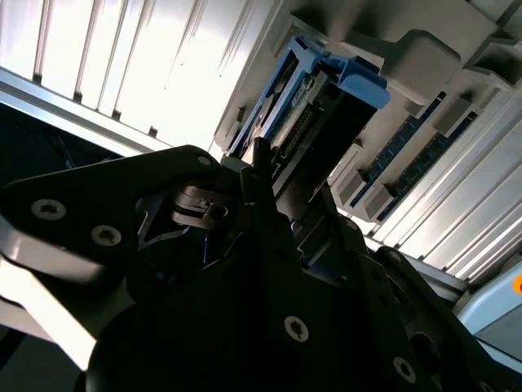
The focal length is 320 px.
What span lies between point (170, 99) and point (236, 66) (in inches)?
2.89

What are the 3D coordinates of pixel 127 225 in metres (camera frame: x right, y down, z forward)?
(-0.030, 0.007, 0.074)

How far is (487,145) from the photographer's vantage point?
1.095 ft

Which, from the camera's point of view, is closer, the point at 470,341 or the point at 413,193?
the point at 470,341

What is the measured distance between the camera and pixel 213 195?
10.9cm

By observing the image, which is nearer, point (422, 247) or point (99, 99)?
point (99, 99)

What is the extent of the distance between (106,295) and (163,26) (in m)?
0.28

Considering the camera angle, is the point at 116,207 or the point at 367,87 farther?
the point at 367,87

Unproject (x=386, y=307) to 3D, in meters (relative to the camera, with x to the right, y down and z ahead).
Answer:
(0.033, 0.030, 0.084)

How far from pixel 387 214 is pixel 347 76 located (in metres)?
0.26

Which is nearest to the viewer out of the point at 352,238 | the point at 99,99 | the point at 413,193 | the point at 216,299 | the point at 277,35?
the point at 216,299

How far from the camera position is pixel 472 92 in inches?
11.80

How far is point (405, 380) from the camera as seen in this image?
0.07m

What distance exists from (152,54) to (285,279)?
29.1 centimetres

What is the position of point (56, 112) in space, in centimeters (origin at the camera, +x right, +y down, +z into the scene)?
(-20.9, -8.4, 32.8)

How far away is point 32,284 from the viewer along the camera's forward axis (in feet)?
0.21

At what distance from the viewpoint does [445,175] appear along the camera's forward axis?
13.85 inches

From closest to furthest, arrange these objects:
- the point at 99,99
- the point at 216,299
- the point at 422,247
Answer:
the point at 216,299 < the point at 99,99 < the point at 422,247

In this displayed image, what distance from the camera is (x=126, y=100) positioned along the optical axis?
1.057 feet

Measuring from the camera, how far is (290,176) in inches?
5.05

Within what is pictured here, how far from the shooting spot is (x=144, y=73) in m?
0.31

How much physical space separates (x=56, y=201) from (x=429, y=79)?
0.569ft

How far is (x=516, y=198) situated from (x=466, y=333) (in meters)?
0.35
